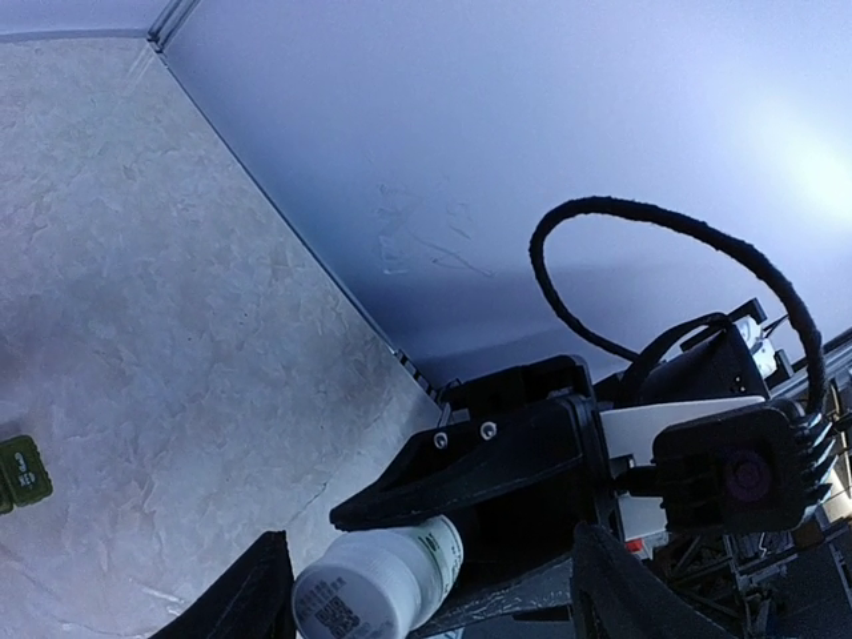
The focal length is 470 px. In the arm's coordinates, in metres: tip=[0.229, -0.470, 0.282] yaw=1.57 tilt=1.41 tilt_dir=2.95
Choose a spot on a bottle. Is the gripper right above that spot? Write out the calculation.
Bottle: at (380, 582)
Where the gripper would land: (418, 557)
Error right in the image ≈ -0.014 m
Error up in the image ≈ -0.010 m
Image right, in the arm's axes = (cos(yaw), sin(yaw)) = (cos(1.57), sin(1.57)) = (0.001, 1.000)
Image up, in the arm's axes = (-sin(yaw), cos(yaw)) = (-1.000, 0.001)
Move = error right * image right + error up * image up = -0.014 * (0.001, 1.000) + (-0.010) * (-1.000, 0.001) = (0.010, -0.014) m
Target = tip + move = (0.229, -0.470) + (0.010, -0.014) = (0.239, -0.484) m
Length of the move = sqrt(0.010^2 + (-0.014)^2) = 0.017 m
Lined up (within 0.02 m)? 0.017 < 0.02, so yes
